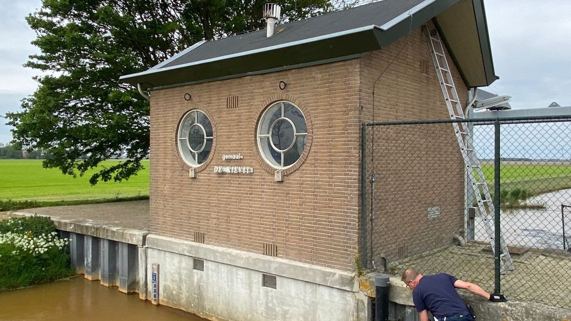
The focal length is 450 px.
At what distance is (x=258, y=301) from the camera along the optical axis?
7.69 m

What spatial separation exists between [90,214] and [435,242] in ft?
35.4

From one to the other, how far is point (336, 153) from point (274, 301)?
2734 millimetres

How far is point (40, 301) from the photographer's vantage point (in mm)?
9988

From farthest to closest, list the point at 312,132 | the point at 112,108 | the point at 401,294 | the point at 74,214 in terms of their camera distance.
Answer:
1. the point at 112,108
2. the point at 74,214
3. the point at 312,132
4. the point at 401,294

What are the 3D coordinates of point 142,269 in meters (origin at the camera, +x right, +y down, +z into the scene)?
(-3.19, 2.43, 9.94)

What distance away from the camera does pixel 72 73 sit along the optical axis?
16.5 m

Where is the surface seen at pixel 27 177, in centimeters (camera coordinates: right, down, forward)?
(-3064, 199, 5303)

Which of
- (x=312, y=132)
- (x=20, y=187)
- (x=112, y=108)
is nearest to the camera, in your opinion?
(x=312, y=132)

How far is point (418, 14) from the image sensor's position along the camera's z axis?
678 cm

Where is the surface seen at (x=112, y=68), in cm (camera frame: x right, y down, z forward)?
(-634, -339, 1634)

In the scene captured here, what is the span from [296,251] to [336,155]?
1.74 metres

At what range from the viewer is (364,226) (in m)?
6.62

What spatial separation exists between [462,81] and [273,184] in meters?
5.07

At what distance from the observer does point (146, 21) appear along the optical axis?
57.7 feet

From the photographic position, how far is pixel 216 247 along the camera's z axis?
8.44 metres

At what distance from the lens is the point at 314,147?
701cm

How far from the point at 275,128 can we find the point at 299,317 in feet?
10.3

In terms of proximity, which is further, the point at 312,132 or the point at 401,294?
the point at 312,132

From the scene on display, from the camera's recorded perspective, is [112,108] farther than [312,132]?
Yes

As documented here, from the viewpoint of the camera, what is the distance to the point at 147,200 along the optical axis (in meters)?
20.7

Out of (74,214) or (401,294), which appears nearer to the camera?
(401,294)

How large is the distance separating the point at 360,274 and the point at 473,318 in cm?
169
